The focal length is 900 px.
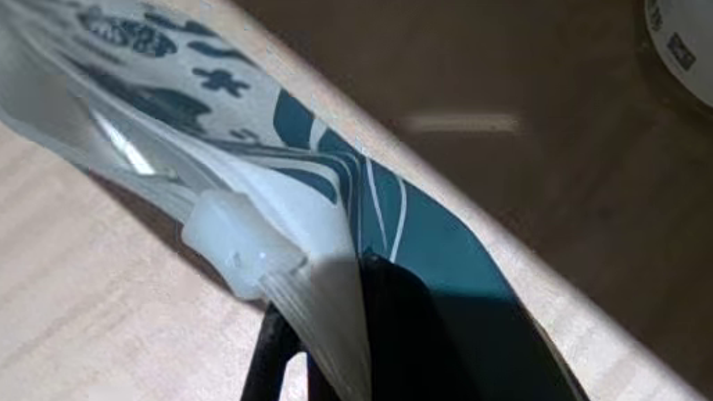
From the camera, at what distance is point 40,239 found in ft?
0.886

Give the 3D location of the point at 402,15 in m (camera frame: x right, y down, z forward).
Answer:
(0.013, -0.056, 0.284)

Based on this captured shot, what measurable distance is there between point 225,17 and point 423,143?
75 mm

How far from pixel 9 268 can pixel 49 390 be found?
0.133 ft

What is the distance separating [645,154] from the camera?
270 millimetres

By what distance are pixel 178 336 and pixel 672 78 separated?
155 millimetres

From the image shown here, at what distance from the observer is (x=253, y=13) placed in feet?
0.940

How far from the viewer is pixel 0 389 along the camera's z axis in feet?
0.848

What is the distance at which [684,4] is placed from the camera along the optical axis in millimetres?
229

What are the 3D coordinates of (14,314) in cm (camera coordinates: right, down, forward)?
(-10.6, 3.5, 26.4)

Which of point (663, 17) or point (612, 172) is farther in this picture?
point (612, 172)

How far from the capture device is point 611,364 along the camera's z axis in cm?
25.5

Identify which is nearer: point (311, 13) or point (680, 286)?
point (680, 286)

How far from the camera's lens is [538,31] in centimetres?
28.1

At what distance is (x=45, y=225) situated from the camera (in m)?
0.271

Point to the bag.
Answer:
(156,85)

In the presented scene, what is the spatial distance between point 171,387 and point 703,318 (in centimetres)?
15.3
